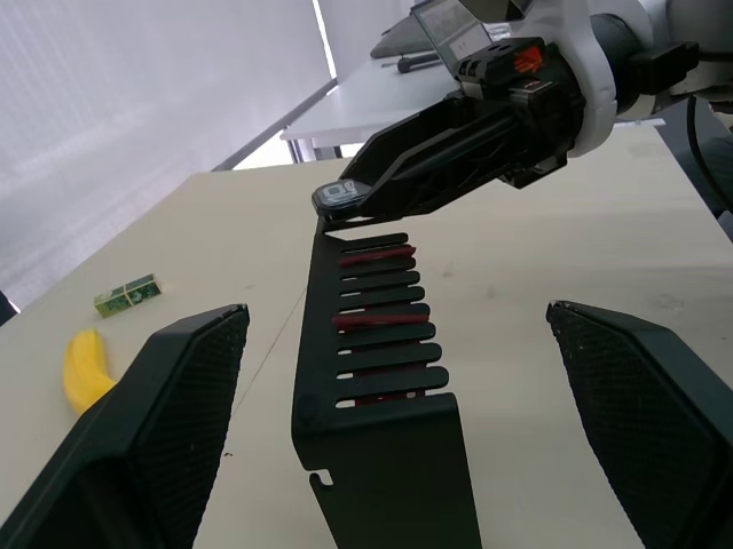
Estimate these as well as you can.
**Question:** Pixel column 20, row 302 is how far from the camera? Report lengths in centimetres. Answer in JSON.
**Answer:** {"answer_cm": 67.0}

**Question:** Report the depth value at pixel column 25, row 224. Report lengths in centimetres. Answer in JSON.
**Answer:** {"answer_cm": 67.9}

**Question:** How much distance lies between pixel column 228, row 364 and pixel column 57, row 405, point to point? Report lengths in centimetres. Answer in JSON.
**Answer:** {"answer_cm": 39.8}

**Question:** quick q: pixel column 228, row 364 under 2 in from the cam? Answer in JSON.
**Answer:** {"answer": false}

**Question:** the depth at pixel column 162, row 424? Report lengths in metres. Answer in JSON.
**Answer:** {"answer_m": 0.062}

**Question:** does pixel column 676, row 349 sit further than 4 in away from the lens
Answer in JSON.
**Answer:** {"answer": false}

